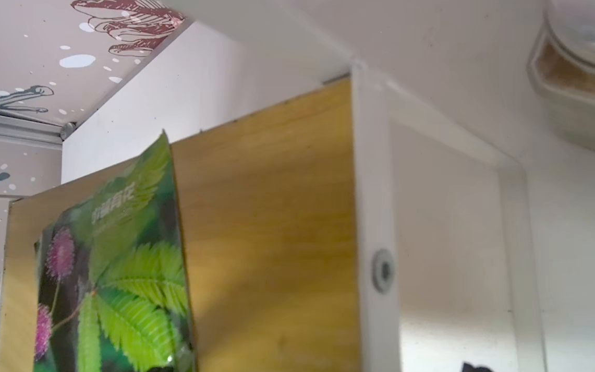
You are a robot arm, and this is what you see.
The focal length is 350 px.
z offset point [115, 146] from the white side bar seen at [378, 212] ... 50.0 cm
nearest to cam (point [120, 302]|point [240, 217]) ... Point [240, 217]
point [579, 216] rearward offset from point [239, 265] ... 8.0 cm
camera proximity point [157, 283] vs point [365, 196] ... Point [365, 196]
